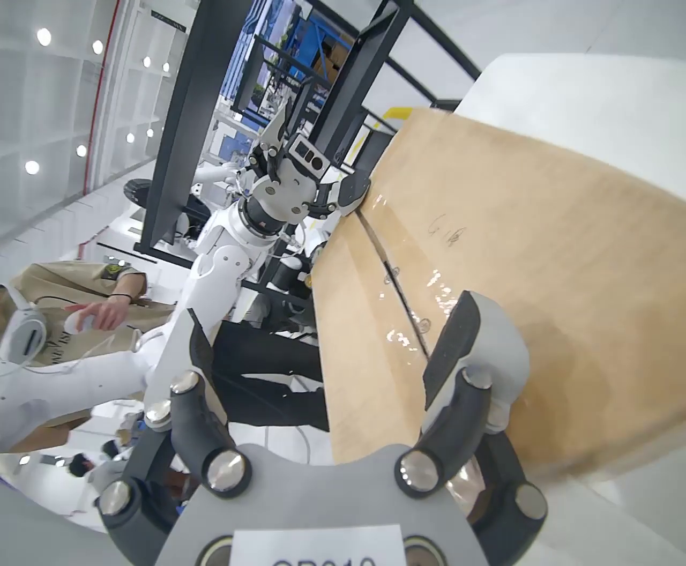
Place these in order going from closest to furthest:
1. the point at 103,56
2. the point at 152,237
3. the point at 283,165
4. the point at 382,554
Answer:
the point at 382,554, the point at 283,165, the point at 152,237, the point at 103,56

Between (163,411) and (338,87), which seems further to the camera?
(338,87)

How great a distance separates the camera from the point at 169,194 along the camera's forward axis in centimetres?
63.3

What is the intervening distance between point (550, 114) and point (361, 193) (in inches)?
10.04

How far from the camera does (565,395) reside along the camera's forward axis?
0.310 feet

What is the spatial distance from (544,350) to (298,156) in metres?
0.369

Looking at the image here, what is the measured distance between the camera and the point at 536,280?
11.5 cm

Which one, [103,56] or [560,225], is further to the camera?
[103,56]

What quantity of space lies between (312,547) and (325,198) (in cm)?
31.5

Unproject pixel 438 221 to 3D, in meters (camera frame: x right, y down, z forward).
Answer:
(0.073, -0.045, 0.183)

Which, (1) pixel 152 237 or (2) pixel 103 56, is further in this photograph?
(2) pixel 103 56

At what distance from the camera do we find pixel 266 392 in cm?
73.6

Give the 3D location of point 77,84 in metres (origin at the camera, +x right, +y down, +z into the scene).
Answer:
(-3.107, -2.455, 2.791)

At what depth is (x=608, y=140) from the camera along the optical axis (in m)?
0.229

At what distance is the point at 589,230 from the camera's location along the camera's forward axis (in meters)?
0.101

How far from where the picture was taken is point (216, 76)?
631mm

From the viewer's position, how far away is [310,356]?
83.8cm

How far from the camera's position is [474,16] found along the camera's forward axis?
4.846 feet

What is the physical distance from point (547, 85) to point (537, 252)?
1.173 ft

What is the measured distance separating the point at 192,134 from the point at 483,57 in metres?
1.604

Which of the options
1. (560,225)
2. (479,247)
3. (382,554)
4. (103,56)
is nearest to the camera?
(382,554)

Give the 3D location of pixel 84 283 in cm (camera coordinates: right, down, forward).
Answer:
(-73.6, -0.9, 73.6)

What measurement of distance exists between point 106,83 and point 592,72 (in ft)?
16.385
